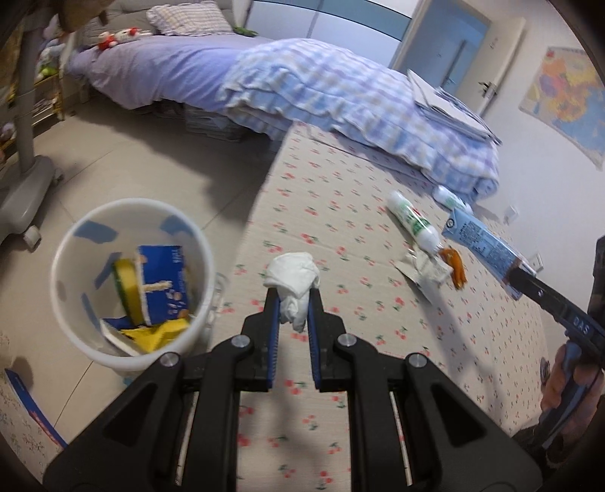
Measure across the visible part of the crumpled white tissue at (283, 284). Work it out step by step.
Actual span ≈ 2.4 cm
Opposite edges: (264, 278), (309, 294)
Span in pixels = √((309 − 264)² + (294 − 278)²) = 48 px
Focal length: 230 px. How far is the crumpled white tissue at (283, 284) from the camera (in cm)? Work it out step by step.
Depth = focal length × actual span ÷ span in pixels = 230 × 2.4 ÷ 48 = 11.5 cm
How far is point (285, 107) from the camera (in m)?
0.447
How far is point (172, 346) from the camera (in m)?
0.155
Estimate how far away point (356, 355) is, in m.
0.068
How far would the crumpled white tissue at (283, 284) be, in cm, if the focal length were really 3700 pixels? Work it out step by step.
Depth = focal length × actual span ÷ span in pixels = 3700 × 2.4 ÷ 48 = 185.0 cm
